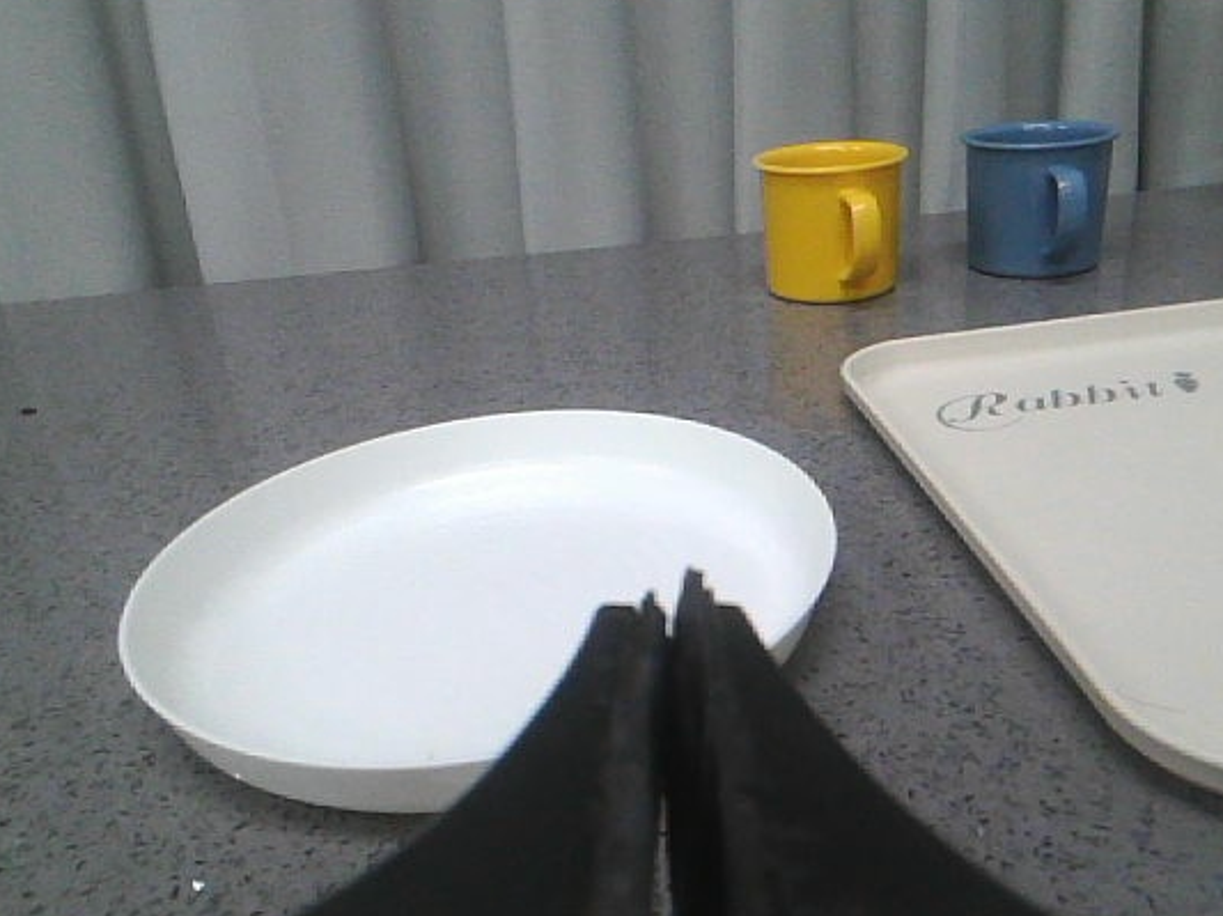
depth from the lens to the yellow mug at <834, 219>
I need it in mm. 544 mm.
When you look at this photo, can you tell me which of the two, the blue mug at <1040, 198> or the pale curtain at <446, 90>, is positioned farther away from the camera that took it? I'd go with the pale curtain.
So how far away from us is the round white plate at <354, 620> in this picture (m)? It's about 0.31 m away.
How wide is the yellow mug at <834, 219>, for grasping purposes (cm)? I'd say 7 cm.
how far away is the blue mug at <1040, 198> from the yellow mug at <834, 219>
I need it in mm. That's roughly 105 mm.
